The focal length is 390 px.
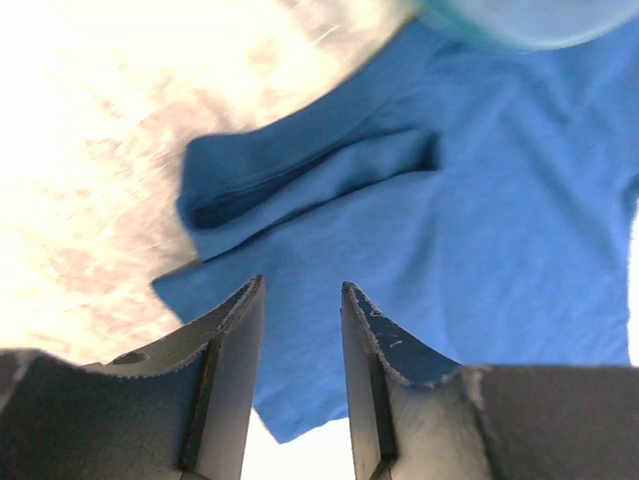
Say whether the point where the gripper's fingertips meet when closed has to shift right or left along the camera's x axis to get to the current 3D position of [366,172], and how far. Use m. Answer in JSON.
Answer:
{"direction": "right", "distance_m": 0.032}

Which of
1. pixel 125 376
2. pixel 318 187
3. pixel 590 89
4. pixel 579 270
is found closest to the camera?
pixel 125 376

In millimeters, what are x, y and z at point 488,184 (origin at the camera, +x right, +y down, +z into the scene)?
(114, -39, 260)

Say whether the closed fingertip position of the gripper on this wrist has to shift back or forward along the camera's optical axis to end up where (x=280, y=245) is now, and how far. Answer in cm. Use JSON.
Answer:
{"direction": "forward", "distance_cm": 5.8}

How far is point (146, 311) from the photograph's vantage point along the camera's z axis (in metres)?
0.193

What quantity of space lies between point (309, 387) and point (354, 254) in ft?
0.323

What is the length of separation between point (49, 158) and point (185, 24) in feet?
0.241

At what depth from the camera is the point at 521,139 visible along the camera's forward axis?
0.844 feet

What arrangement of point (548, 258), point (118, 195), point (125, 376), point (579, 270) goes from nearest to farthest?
point (125, 376)
point (118, 195)
point (548, 258)
point (579, 270)

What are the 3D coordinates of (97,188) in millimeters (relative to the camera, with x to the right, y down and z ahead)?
(-91, -22, 161)

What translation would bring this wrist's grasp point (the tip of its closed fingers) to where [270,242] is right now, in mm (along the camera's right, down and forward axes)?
(-19, -18, 53)

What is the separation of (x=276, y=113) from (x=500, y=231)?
0.187m

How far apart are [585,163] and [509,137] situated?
3.75 inches

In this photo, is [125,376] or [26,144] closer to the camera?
[125,376]

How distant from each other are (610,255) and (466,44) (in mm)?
295

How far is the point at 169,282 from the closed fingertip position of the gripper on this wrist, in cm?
7.7

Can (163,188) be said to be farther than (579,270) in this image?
No

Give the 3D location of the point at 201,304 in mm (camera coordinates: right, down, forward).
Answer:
(-60, 32, 200)

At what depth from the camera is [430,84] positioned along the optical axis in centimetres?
20.7

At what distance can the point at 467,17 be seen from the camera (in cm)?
10.7

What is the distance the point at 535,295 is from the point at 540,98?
0.562ft

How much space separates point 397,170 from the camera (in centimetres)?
21.8

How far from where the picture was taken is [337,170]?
0.201 metres

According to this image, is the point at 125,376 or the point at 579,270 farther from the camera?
the point at 579,270

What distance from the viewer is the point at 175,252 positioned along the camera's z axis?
0.614ft

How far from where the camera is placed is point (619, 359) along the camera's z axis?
0.507 metres

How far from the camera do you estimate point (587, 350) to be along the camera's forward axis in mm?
452
